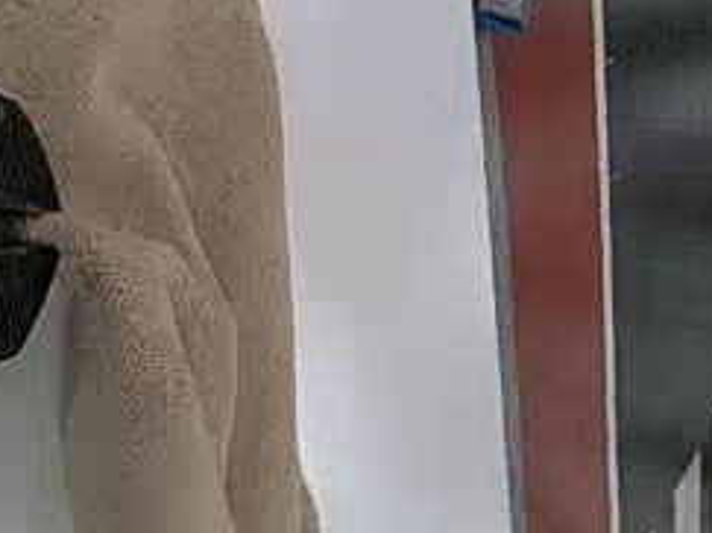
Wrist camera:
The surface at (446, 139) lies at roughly 43.5 centimeters from the camera.
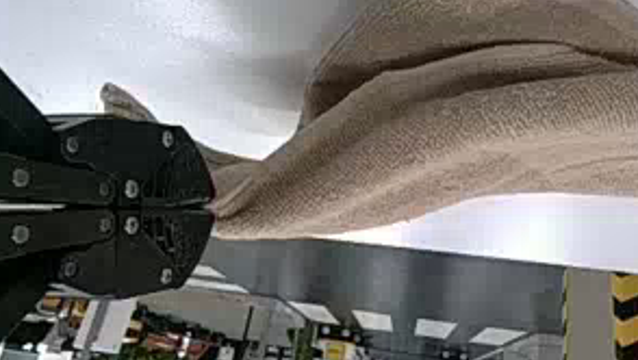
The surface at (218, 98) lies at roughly 31.2 centimeters from the camera.
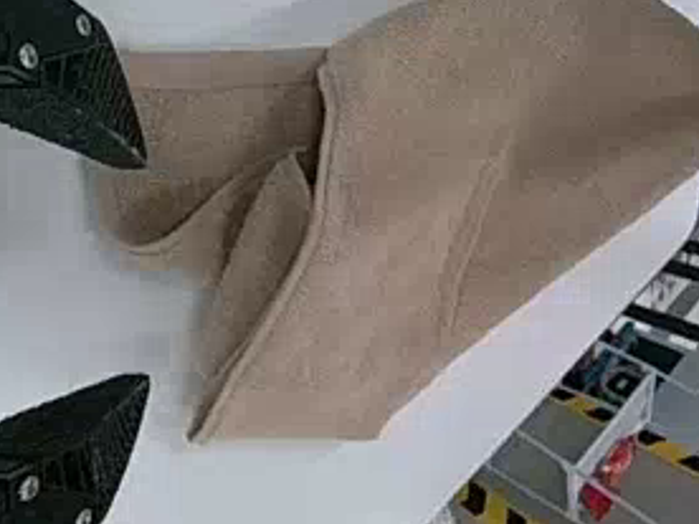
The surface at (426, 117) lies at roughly 33.3 centimeters from the camera.
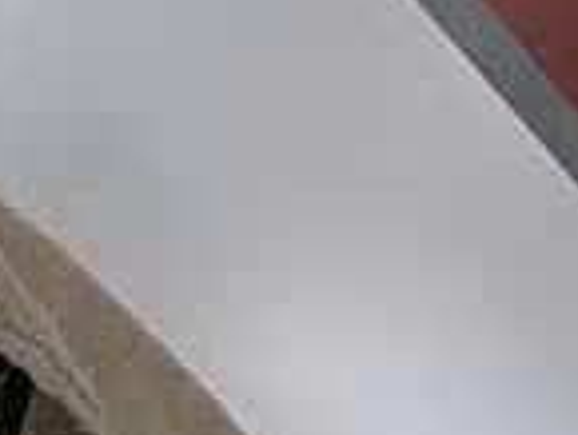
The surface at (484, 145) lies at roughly 46.0 centimeters from the camera.
